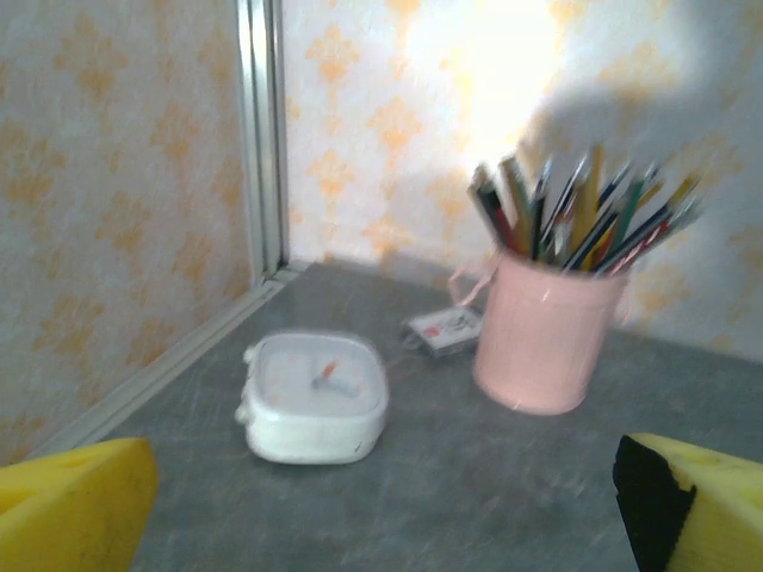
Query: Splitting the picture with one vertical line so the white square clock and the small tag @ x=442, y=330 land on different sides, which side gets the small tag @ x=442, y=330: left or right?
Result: Right.
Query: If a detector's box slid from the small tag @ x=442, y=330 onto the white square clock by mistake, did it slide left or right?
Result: Left.
